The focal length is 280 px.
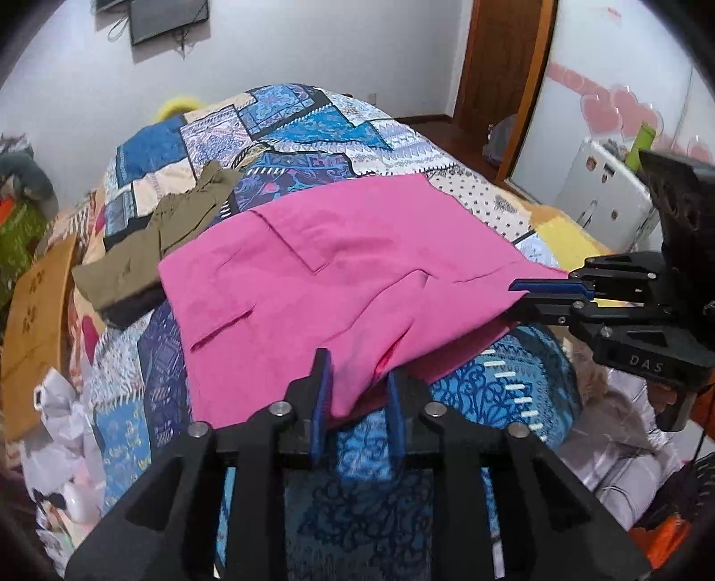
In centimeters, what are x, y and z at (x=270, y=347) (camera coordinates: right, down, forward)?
(-5.0, 3.3, 14.9)

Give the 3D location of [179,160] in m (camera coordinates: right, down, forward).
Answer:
(-0.450, -0.320, 0.527)

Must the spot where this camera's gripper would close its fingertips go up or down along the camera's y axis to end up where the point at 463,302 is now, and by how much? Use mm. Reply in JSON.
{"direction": "up", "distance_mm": 27}

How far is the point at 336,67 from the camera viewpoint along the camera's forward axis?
51.78 inches

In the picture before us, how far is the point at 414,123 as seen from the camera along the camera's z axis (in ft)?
6.626

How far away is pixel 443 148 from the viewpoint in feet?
5.782

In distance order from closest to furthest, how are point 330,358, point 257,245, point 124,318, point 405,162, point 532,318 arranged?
point 330,358, point 532,318, point 257,245, point 124,318, point 405,162

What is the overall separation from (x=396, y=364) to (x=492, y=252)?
0.611 feet

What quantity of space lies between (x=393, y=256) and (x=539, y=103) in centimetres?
142.9

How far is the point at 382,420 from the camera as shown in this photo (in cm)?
12.9

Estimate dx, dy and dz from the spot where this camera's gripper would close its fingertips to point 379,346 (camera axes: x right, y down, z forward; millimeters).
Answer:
(9, -9, -12)

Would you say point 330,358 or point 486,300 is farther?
point 486,300

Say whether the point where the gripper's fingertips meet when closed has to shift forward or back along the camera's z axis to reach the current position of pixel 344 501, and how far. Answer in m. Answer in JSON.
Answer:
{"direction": "back", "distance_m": 0.031}

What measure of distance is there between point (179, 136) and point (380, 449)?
81.7 centimetres

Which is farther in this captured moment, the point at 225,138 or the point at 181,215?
the point at 225,138

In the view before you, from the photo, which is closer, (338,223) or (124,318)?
(338,223)

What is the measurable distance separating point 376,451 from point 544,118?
1535 mm

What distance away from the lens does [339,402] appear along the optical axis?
0.372ft

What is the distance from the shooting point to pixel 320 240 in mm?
208

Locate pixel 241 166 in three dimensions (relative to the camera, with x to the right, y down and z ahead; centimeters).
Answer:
(-21.6, -22.6, 44.1)

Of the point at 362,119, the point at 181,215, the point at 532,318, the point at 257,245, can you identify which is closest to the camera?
the point at 532,318

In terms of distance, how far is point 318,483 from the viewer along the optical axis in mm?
107

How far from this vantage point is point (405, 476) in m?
0.106

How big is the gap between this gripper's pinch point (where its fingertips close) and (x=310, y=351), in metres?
0.028

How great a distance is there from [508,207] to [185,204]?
1.811 feet

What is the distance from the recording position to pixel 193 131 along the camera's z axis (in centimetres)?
56.1

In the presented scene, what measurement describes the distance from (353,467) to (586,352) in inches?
8.06
